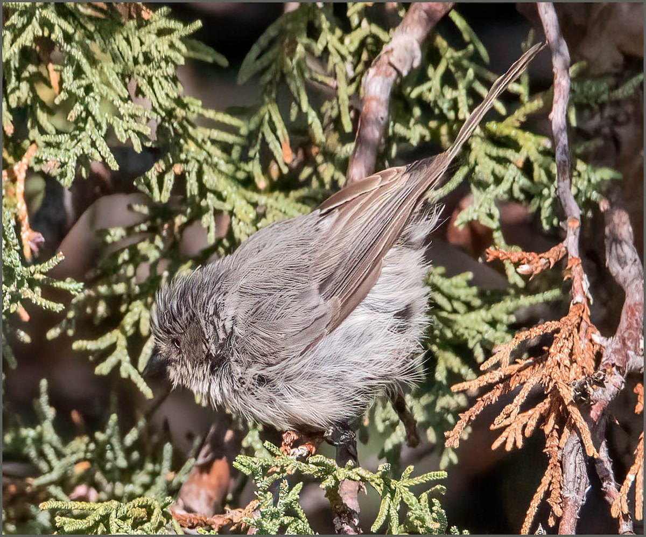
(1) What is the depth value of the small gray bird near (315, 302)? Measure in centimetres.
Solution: 17.7 centimetres
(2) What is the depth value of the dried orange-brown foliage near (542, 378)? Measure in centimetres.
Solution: 17.5 centimetres
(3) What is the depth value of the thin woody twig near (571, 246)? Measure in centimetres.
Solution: 17.6 centimetres
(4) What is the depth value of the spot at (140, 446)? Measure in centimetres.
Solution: 20.0 centimetres
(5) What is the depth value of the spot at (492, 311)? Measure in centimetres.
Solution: 19.2 centimetres
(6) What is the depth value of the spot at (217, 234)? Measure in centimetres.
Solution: 19.7 centimetres
